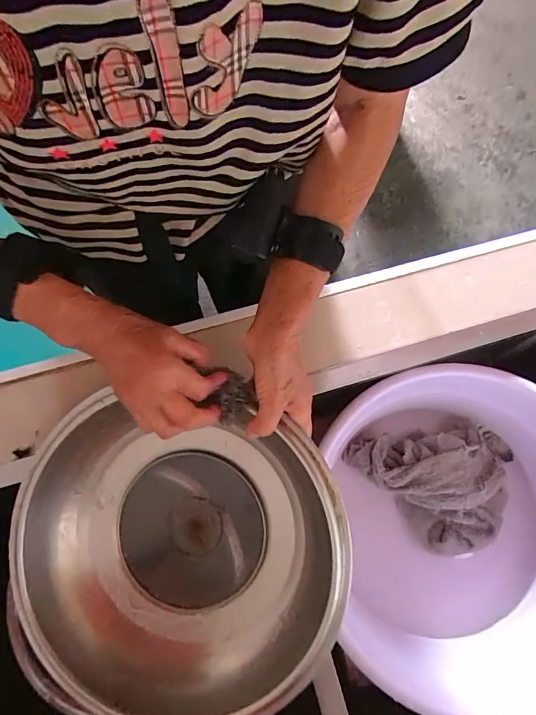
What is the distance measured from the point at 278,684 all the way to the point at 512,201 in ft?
4.75

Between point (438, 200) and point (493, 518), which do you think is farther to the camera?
point (438, 200)

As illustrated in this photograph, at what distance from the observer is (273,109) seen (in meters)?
0.26

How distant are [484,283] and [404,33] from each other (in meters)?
0.35

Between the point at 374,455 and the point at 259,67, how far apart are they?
47.5cm

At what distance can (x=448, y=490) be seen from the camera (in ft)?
1.78

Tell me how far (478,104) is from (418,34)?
1.46 metres

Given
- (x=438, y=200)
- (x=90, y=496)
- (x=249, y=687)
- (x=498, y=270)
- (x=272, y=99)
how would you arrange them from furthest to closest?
(x=438, y=200), (x=498, y=270), (x=90, y=496), (x=249, y=687), (x=272, y=99)

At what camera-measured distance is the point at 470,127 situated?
54.23 inches

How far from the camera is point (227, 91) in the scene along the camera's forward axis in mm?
245

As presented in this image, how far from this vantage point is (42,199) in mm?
374

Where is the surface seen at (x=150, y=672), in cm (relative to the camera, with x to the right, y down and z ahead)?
(-11.2, 29.8, 39.5)

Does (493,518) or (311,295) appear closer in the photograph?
(311,295)

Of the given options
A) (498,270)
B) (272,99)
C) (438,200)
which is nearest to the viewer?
(272,99)

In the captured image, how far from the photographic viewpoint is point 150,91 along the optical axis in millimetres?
225

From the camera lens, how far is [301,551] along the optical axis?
41.5 centimetres

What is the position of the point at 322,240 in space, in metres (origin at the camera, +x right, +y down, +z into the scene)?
(0.044, -0.096, 0.340)

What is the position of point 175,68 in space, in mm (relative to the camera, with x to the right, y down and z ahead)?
(-47, -148, 213)

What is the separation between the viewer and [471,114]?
1384 mm

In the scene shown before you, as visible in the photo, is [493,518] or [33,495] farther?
[493,518]

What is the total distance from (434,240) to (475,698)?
3.872 ft

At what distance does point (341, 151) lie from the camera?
1.061 ft

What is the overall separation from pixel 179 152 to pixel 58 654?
1.457 feet
